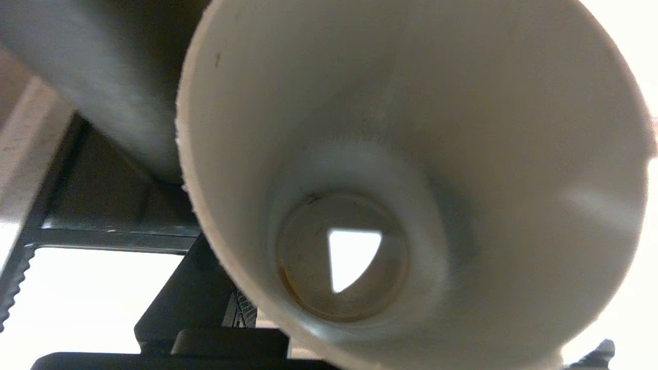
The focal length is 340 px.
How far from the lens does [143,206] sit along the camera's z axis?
0.543 ft

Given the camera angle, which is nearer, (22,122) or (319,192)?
(319,192)

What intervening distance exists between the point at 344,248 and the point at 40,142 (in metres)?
0.197

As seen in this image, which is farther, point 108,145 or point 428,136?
point 108,145

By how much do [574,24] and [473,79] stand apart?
0.079ft

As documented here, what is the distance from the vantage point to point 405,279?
0.436ft

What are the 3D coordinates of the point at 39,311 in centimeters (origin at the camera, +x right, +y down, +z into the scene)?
(-12.5, 5.5, 14.3)

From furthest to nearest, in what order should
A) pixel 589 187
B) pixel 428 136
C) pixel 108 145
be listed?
pixel 108 145, pixel 428 136, pixel 589 187

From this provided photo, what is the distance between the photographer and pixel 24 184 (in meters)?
0.190

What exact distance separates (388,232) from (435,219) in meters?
0.029

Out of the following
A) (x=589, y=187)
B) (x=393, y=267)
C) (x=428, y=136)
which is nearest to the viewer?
(x=589, y=187)

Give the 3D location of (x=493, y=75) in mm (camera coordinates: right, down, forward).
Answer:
(38, -26, 78)

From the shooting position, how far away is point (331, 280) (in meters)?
0.139

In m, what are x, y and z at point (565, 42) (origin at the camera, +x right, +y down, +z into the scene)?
(0.045, -0.027, 0.063)

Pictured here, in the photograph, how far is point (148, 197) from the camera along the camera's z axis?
16.7cm

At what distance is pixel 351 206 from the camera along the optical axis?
147mm

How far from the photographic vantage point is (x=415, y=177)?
123 mm

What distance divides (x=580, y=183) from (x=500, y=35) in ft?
0.114

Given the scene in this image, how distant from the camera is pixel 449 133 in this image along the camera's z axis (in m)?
0.100

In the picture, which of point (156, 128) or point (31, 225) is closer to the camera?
point (156, 128)

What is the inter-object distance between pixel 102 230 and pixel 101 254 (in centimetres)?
1.2

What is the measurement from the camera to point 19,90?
21.1 cm

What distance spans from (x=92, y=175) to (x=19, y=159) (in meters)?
0.066
